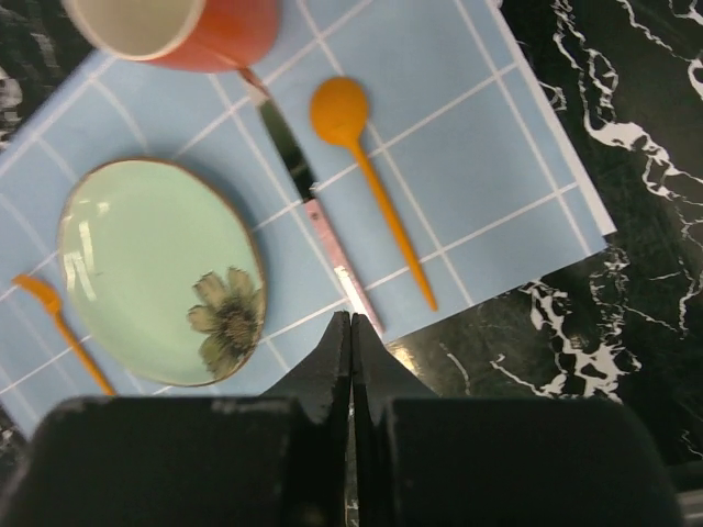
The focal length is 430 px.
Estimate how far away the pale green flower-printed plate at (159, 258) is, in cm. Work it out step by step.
Real size ≈ 19.6 cm
Edge pixels: (96, 169), (229, 374)
Apparent size = sqrt((229 - 96)^2 + (374 - 169)^2) = 244 px
Depth = focal length * real size / apparent size = 430 * 19.6 / 244 = 34.5 cm
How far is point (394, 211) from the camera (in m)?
0.303
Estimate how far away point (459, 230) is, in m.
0.296
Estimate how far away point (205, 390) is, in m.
0.402
